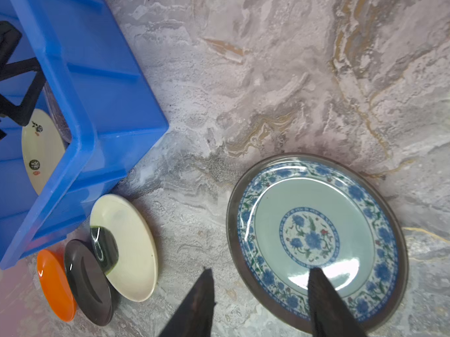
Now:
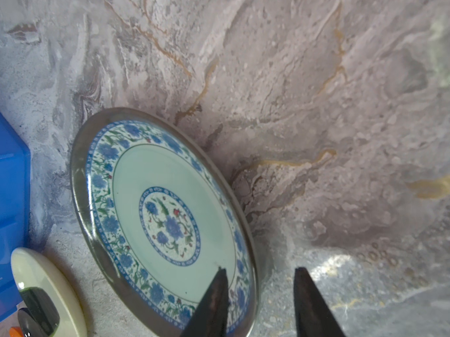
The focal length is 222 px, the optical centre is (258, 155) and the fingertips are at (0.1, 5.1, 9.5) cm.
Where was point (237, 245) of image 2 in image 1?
[375, 273]
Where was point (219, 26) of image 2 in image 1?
[431, 141]
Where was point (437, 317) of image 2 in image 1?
out of view
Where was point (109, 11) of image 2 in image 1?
[334, 84]
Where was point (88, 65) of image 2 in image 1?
[287, 104]
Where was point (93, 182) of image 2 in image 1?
[253, 185]
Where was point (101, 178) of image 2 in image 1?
[260, 184]
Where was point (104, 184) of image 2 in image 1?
[259, 188]
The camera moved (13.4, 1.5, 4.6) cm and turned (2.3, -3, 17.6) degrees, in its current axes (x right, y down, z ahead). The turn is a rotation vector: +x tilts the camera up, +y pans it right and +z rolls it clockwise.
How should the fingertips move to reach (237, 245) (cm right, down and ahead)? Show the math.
Match in image 1: (375, 273)
Lens distortion: small
Without the rotation = (375, 273) rotated by (-2.3, 3, -17.6) degrees = (426, 243)
Parallax in x = 426 - 237 = 189 px
Pixels from centre = 426 - 258 = 168 px
Depth = (focal length * move right - pixels from centre * move ahead) / parallax = (222 * 13.4 - 168 * 4.6) / 189 = (2974.8 - 772.8) / 189 = 2202 / 189 = 11.7 cm
Right of the camera: about -1.1 cm
Down from the camera: about 4.4 cm
Offset = (right, down, depth) - fingertips = (-1.1, 4.4, 11.7) - (0.1, 5.1, 9.5) = (-1.2, -0.7, 2.2) cm
Between the fingers? no
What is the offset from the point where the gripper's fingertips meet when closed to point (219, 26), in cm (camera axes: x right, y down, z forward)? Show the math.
Match in image 1: (431, 141)
Lens distortion: small
Without the rotation = (431, 141) rotated by (-2.3, 3, -17.6) degrees = (437, 94)
Parallax in x = 437 - 219 = 218 px
Pixels from centre = 437 - 258 = 179 px
Depth = (focal length * move right - pixels from centre * move ahead) / parallax = (222 * 13.4 - 179 * 4.6) / 218 = (2974.8 - 823.4) / 218 = 2151.4 / 218 = 9.9 cm
Right of the camera: about -1.7 cm
Down from the camera: about -5.4 cm
Offset = (right, down, depth) - fingertips = (-1.7, -5.4, 9.9) - (0.1, 5.1, 9.5) = (-1.8, -10.5, 0.4) cm
Between the fingers? no
